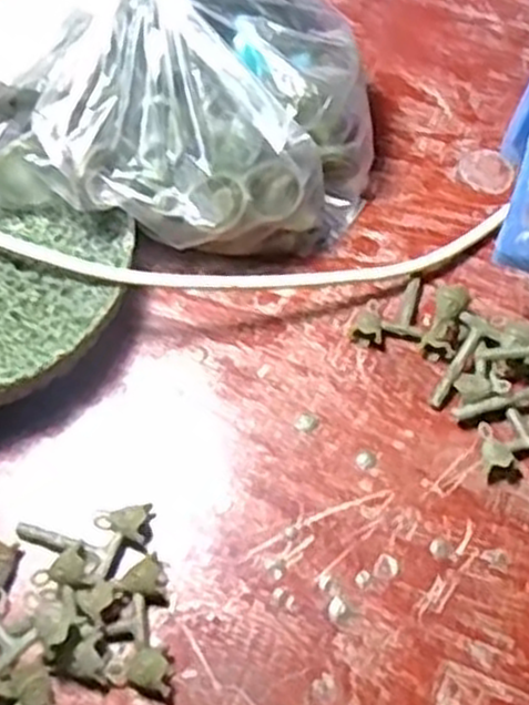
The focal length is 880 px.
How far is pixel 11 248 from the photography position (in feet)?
0.892

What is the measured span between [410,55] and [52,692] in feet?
0.850

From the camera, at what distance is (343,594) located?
0.252 metres

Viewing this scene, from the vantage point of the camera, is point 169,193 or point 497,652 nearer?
point 497,652

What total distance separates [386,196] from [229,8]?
0.087 meters

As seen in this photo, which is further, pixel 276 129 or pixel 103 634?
pixel 276 129

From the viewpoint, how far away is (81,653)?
236 mm

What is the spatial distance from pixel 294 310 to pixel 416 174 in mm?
73

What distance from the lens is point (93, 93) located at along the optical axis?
25.6 cm

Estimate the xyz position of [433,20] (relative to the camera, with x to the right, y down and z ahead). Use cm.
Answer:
(7.0, -13.8, 35.3)

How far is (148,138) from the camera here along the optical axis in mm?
269

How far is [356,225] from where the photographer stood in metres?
0.306

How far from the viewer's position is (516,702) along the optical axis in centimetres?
23.9

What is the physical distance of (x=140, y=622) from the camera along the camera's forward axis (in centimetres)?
24.3

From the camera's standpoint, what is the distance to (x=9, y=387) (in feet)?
0.822

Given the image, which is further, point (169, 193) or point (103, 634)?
point (169, 193)

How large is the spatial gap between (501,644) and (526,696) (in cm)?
1.3

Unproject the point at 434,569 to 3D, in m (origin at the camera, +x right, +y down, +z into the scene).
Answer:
(0.047, 0.060, 0.254)

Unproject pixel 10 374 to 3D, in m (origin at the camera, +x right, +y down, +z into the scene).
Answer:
(-0.072, 0.006, 0.249)

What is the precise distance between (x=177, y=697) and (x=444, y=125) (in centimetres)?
21.7

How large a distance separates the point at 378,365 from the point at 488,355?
3.4 cm
